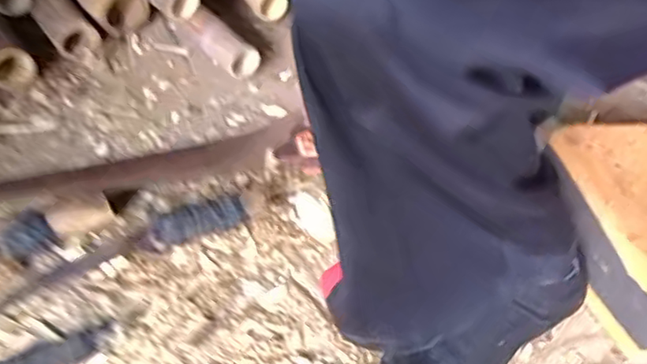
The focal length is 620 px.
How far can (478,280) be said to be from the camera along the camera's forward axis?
511 millimetres

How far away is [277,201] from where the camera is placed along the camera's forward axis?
2.358ft

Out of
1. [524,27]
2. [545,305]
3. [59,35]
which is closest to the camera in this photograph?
[524,27]

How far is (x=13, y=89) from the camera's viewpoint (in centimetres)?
84.1

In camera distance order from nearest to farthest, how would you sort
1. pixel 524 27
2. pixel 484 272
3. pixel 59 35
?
pixel 524 27 < pixel 484 272 < pixel 59 35

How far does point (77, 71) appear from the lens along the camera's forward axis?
0.880 m

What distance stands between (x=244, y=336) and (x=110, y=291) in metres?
0.147

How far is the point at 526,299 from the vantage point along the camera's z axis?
21.58 inches

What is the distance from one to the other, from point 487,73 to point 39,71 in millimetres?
720

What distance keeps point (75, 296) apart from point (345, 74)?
16.64 inches

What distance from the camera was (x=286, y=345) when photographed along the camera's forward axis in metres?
0.595

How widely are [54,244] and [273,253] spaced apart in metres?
0.226

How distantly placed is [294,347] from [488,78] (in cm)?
36.0

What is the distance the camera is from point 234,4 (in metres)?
0.986

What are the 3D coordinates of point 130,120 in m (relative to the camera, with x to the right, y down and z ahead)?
(-0.254, -0.082, 0.820)

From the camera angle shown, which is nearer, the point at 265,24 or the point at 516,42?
the point at 516,42

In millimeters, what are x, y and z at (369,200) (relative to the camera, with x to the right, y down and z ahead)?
(31, 12, 416)

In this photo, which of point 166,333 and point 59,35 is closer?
point 166,333

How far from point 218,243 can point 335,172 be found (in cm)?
31.7

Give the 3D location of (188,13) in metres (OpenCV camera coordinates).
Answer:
(-0.186, -0.234, 0.862)

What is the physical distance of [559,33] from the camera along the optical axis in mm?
317

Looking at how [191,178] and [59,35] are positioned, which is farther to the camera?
[59,35]

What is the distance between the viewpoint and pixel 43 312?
606mm
